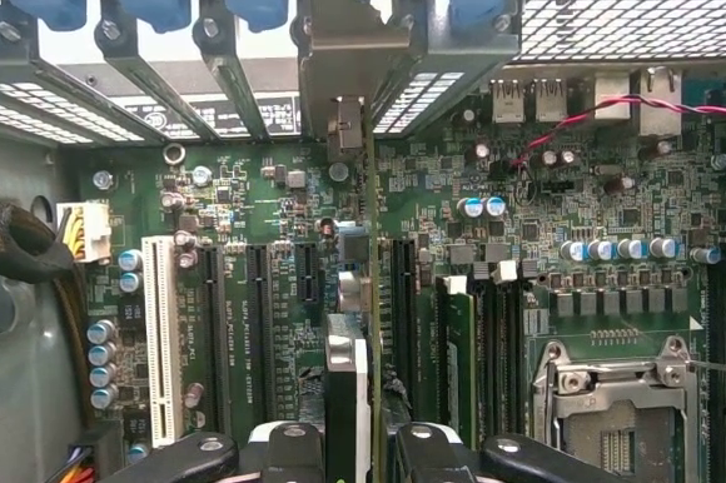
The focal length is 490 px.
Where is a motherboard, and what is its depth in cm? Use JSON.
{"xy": [543, 310], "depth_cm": 21.7}
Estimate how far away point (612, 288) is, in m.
0.22
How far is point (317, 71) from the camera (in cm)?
11.6
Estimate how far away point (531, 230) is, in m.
0.22
